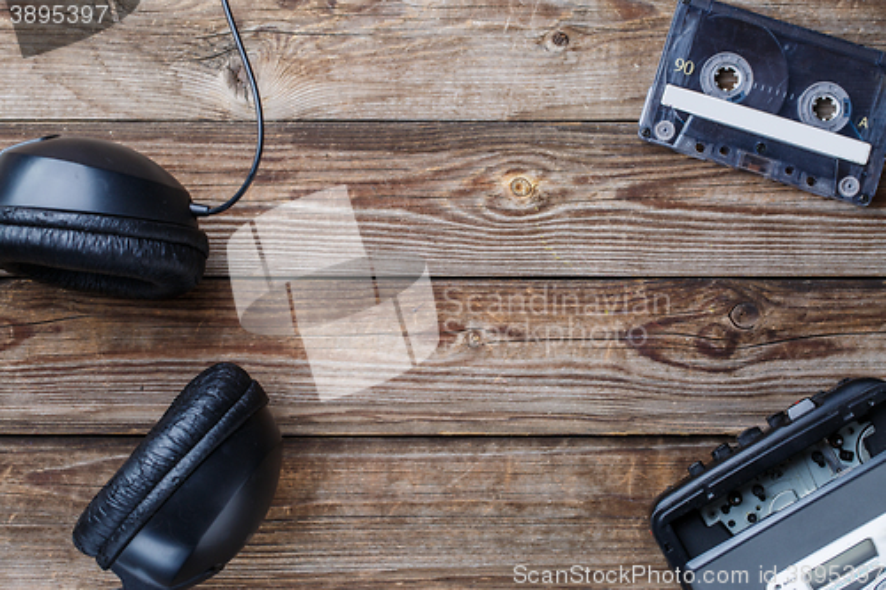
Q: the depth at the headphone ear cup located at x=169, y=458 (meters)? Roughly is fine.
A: About 0.26 meters.
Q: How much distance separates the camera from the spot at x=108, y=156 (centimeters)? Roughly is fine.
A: About 27 centimeters.
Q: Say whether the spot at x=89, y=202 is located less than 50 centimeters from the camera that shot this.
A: Yes.
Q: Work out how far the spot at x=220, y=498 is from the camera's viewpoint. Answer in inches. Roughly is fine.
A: About 11 inches.
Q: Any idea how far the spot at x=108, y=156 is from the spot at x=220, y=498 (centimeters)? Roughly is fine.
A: About 14 centimeters.
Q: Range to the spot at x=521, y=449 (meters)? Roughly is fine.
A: About 0.34 meters.
